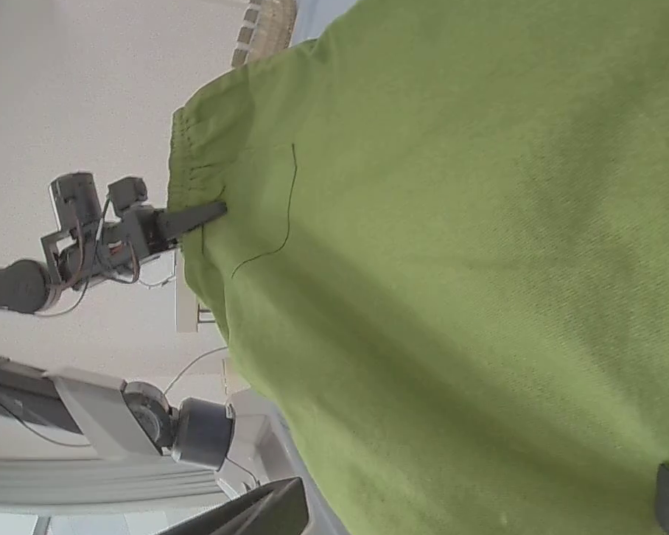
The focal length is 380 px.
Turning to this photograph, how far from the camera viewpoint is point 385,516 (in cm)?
11.3

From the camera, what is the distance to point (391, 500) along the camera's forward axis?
113mm

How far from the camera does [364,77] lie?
0.191 m

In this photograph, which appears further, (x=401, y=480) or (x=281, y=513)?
(x=401, y=480)

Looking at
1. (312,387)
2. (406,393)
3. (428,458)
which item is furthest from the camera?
(312,387)

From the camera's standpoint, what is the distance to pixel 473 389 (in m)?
0.112

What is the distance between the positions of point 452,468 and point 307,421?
0.249 ft

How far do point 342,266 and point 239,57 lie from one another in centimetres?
39.3

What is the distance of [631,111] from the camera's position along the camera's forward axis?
7.1cm

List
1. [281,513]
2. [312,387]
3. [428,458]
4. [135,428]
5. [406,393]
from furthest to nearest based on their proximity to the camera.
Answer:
[135,428] > [312,387] > [406,393] > [428,458] > [281,513]

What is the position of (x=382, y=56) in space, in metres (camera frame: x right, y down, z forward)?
(0.018, -0.102, 0.176)

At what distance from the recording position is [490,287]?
10.9 centimetres

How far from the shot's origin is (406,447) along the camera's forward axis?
4.52 inches

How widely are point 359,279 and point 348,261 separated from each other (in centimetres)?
1.5

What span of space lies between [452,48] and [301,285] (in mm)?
141

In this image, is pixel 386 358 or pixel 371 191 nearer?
pixel 386 358

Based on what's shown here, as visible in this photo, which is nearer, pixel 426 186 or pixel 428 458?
pixel 428 458

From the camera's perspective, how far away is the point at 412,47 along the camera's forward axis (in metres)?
0.154

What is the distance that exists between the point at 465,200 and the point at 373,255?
0.204 feet

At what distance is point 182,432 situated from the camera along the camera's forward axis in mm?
456

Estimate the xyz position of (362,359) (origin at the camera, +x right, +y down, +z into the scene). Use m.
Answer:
(0.010, 0.037, 0.154)

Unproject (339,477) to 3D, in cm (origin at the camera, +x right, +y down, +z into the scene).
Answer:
(-0.2, 7.9, 13.7)

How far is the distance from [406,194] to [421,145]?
0.82 inches
